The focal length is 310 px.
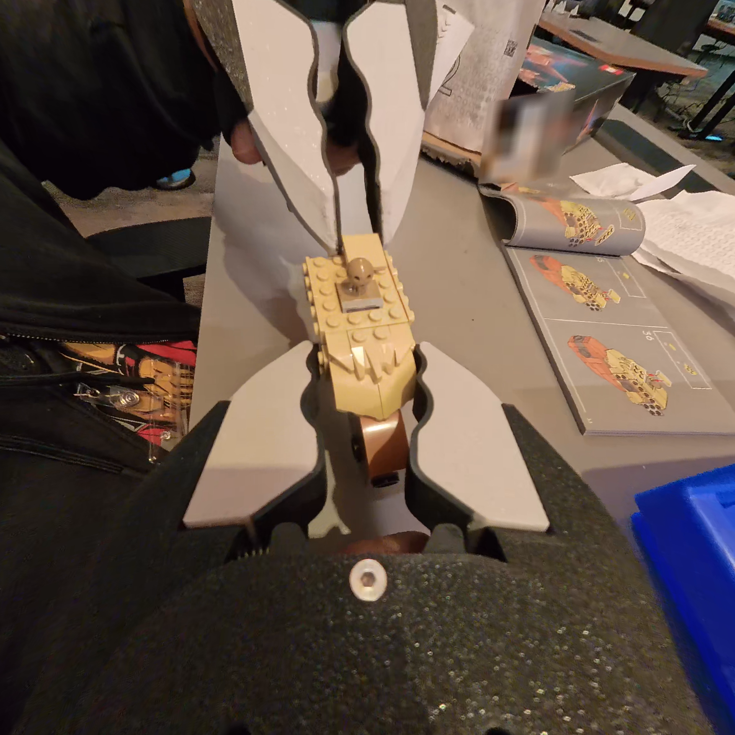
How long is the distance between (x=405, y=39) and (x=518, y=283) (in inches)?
7.77

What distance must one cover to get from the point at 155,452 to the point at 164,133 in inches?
8.87

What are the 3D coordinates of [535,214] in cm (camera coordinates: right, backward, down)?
(15.2, -27.9, -13.9)

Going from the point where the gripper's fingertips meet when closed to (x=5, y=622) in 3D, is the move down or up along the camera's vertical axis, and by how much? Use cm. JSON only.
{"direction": "down", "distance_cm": 10.4}

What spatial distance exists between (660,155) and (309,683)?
0.775m

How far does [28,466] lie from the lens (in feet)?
0.420

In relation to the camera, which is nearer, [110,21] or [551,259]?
[110,21]

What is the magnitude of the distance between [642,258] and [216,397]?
422 millimetres

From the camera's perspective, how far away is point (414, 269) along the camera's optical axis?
0.266m

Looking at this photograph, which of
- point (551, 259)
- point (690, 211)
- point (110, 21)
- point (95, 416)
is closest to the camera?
point (95, 416)

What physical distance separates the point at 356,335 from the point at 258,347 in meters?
0.113

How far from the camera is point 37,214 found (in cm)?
16.9

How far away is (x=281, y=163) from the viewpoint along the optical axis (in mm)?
116

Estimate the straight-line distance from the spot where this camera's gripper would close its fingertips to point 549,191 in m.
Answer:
0.369

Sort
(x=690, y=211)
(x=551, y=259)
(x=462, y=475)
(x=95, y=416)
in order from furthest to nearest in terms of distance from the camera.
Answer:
(x=690, y=211), (x=551, y=259), (x=95, y=416), (x=462, y=475)

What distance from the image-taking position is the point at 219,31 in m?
0.109

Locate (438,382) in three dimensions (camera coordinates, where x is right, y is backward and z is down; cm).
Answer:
(2.4, -10.2, 0.5)

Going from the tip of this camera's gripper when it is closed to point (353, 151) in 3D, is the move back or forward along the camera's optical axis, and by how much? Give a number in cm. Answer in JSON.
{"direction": "forward", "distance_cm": 1.9}

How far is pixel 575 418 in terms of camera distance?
0.204 meters

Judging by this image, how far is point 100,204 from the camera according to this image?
1485 mm

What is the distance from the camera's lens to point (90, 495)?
144mm

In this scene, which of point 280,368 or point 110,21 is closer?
point 280,368

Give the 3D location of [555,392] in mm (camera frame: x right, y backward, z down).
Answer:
(130, -214, 18)

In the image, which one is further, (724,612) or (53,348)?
(53,348)

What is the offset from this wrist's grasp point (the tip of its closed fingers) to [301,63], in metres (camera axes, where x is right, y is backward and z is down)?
(-0.025, 0.029, -0.104)

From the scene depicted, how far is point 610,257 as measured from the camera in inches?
12.10

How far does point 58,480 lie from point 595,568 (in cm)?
19.4
